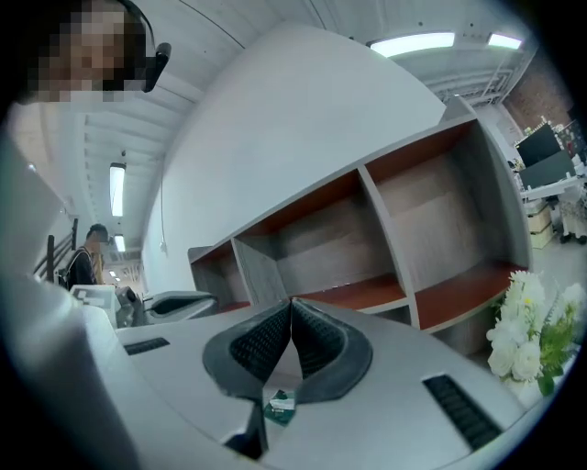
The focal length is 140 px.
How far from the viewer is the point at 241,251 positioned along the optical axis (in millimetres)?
325

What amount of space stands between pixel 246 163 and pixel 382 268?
1.828ft

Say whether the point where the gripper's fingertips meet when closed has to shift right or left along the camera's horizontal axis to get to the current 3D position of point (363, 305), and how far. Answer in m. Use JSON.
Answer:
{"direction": "right", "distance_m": 0.121}

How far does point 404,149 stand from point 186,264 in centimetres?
114.3

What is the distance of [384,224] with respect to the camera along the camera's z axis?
0.572 feet

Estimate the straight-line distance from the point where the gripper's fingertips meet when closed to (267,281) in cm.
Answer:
27.3

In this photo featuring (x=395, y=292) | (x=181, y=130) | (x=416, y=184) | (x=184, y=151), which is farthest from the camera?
(x=181, y=130)

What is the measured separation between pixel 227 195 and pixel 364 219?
0.521m

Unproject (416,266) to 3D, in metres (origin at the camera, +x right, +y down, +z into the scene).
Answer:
(0.276, 0.079, 0.247)

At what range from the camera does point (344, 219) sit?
0.328 meters

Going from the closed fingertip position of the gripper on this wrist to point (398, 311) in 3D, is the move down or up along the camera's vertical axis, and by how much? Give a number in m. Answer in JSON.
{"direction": "down", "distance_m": 0.141}

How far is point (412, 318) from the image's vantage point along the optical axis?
0.151 m

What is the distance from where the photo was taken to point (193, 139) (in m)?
0.783

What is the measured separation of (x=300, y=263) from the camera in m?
0.384

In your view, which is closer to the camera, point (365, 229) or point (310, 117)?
point (365, 229)

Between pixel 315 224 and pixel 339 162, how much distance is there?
0.562 ft

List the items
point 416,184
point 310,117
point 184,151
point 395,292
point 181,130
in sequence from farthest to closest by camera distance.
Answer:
point 181,130, point 184,151, point 310,117, point 416,184, point 395,292

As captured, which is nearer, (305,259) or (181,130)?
(305,259)

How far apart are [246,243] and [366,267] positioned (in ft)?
0.998

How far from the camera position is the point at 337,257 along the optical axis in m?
0.336

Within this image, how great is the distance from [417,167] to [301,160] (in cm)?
30.2

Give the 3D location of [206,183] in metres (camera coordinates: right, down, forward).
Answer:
(-0.456, -0.254, 0.633)

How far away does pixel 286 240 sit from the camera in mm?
404

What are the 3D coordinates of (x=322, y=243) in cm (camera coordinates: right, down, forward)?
(7.3, 3.1, 35.5)

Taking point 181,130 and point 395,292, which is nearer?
point 395,292

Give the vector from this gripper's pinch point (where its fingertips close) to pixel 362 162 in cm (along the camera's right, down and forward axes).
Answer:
(11.2, -15.9, 7.9)

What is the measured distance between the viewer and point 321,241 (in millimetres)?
355
